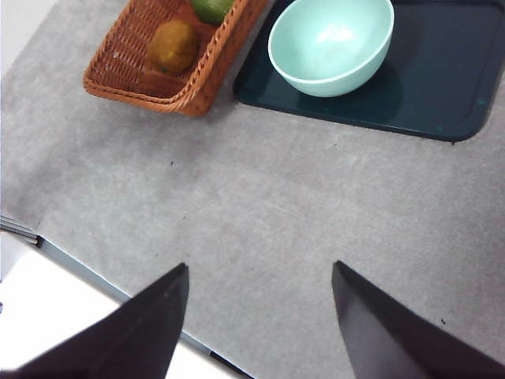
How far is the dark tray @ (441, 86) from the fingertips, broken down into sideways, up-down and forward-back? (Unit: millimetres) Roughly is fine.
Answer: The fingertips need to go 169 mm to the right, 40 mm up and 240 mm forward.
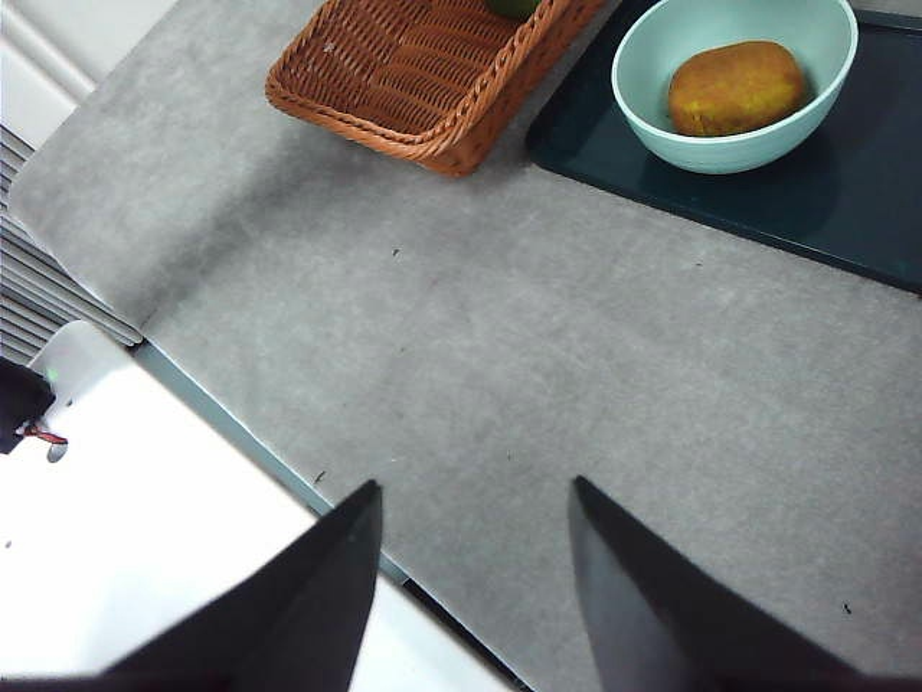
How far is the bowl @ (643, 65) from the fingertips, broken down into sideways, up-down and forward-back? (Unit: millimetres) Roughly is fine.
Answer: The fingertips need to go 98 mm to the right, 86 mm up and 305 mm forward.
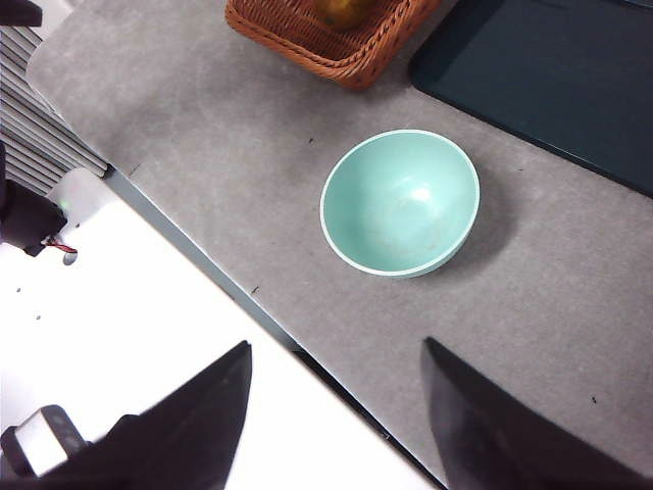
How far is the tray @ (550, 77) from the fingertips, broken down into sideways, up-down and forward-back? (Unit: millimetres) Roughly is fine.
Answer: The fingertips need to go 184 mm to the right, 62 mm up and 315 mm forward.
